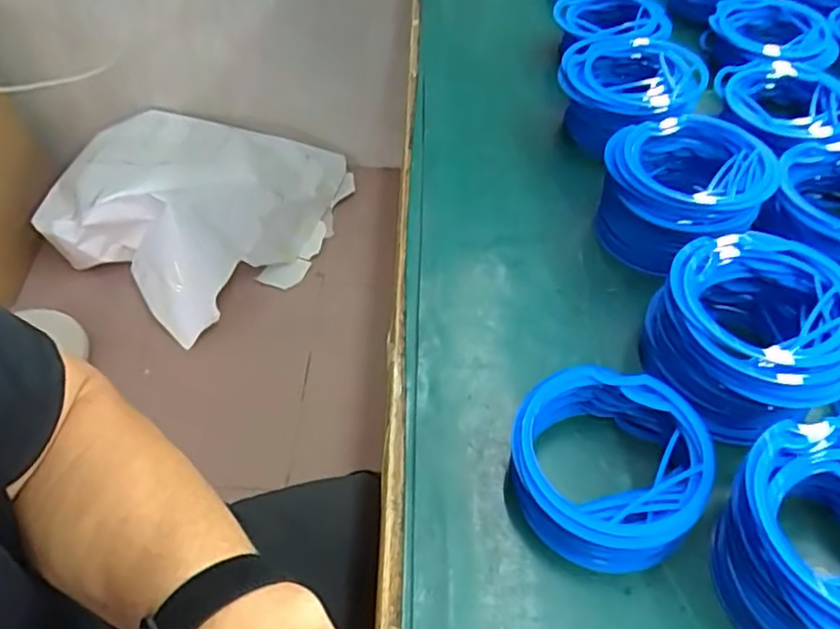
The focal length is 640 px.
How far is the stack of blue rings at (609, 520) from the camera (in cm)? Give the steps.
Edges: (609, 369), (609, 573)
Physical size ~ 10.7 cm
Size in the image = 573 - 369 = 204 px
Distance from the camera = focal length * physical size / size in the image = 640 * 10.7 / 204 = 33.6 cm
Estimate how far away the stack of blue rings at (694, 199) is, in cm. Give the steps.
Edges: (601, 190), (776, 190)
Physical size ~ 12.1 cm
Size in the image = 776 - 601 = 175 px
Distance from the camera = focal length * physical size / size in the image = 640 * 12.1 / 175 = 44.3 cm
